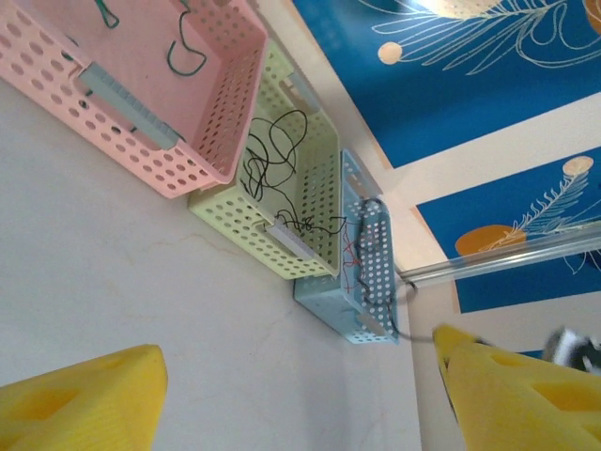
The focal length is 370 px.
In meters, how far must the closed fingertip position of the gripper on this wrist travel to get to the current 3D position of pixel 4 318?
0.245

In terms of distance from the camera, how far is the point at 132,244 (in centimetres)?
33.6

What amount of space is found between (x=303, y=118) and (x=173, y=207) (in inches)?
12.52

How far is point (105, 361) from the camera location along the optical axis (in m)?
0.082

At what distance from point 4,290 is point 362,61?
536mm

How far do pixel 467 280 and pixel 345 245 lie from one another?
43.6 centimetres

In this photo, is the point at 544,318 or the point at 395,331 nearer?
the point at 395,331

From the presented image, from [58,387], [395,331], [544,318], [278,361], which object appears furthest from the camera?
[544,318]

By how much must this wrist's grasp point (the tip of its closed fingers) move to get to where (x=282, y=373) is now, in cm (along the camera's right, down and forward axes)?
(-2.5, 15.1, 36.9)

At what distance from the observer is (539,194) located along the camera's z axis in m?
0.771

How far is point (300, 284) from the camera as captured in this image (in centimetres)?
53.1

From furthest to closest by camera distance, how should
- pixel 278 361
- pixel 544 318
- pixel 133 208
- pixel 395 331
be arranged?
pixel 544 318
pixel 395 331
pixel 278 361
pixel 133 208

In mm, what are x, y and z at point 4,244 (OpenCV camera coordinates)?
(-204, 14, 251)

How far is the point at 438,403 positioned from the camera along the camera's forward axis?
0.838 m

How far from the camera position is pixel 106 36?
37.2 cm

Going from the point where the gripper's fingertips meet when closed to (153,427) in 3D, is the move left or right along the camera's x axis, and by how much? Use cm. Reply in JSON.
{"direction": "left", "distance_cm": 3.7}

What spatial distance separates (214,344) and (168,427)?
3.50 inches

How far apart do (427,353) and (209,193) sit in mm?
755

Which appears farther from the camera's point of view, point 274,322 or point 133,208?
point 274,322

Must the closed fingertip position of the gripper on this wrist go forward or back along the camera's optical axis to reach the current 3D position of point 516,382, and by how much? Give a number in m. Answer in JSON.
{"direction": "back", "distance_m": 0.024}

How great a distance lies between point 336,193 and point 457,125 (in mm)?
268

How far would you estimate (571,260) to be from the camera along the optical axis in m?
0.856

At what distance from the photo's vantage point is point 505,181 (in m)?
0.750

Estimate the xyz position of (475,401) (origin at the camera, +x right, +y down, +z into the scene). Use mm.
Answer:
(38, 39, 81)

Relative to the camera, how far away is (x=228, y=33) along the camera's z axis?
0.505 m

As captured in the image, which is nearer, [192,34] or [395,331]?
[192,34]

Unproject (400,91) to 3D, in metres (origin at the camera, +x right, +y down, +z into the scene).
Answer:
(0.165, -0.222, 0.612)
